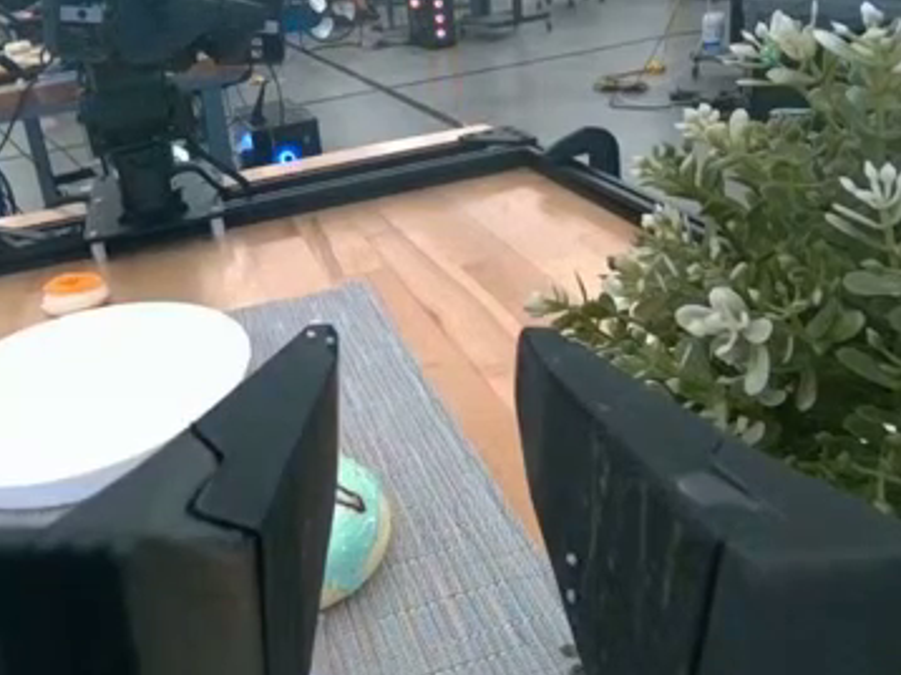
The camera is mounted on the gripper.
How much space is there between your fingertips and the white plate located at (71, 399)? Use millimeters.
430 mm
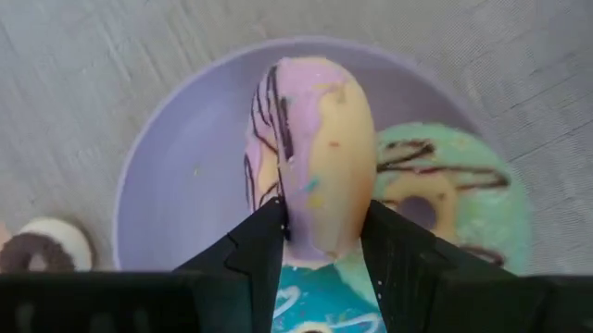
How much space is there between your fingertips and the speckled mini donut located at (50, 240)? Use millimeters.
166 mm
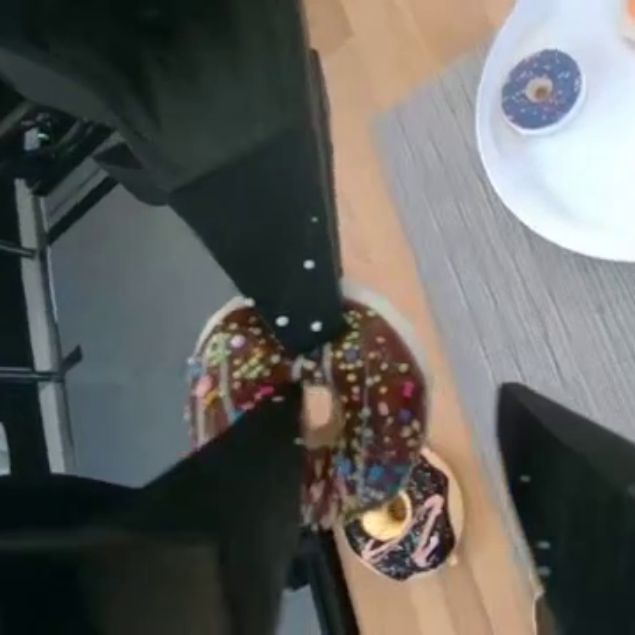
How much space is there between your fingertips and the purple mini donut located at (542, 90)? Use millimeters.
287 mm
